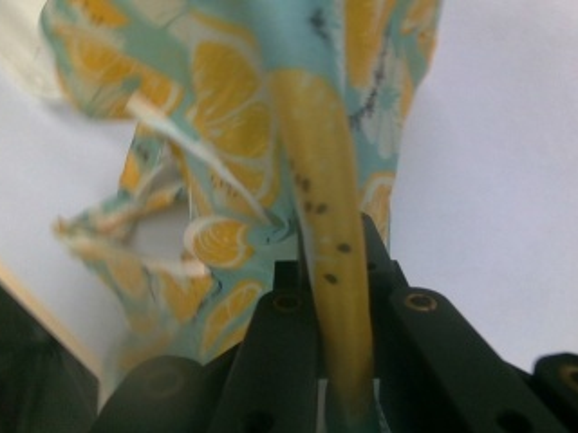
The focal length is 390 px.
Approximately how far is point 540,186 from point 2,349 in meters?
0.576

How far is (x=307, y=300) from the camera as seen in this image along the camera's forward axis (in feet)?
0.250

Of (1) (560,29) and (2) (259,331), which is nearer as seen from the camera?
(2) (259,331)

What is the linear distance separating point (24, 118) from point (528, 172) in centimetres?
39.6

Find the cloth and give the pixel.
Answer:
[313,163]

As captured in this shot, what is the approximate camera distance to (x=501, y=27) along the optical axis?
29.7cm

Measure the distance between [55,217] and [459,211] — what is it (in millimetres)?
320

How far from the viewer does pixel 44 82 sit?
299 mm

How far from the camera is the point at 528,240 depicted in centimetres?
31.1

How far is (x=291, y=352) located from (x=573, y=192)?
338 millimetres

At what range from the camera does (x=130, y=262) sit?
1.021ft

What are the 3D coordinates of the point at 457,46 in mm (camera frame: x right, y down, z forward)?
(131, -132, 299)

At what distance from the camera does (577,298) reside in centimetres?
31.5

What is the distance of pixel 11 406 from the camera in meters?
0.437

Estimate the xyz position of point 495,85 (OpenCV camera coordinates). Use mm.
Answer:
(162, -102, 301)

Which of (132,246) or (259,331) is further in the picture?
(132,246)

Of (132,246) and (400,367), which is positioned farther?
(132,246)

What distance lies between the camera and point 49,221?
0.312 m
